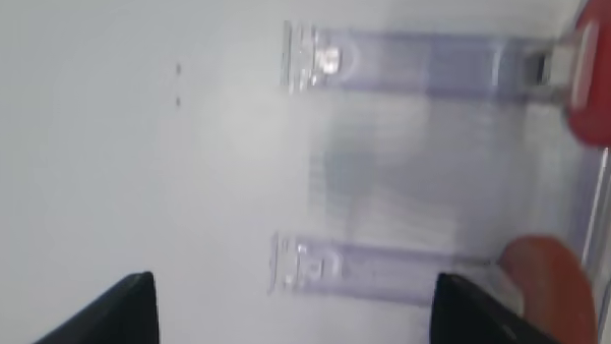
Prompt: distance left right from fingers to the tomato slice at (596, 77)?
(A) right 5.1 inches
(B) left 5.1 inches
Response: A

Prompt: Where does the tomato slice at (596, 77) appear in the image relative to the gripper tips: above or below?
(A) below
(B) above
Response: B

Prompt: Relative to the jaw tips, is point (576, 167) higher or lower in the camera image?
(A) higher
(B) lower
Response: A

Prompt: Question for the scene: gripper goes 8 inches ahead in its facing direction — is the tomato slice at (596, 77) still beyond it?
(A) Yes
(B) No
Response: B

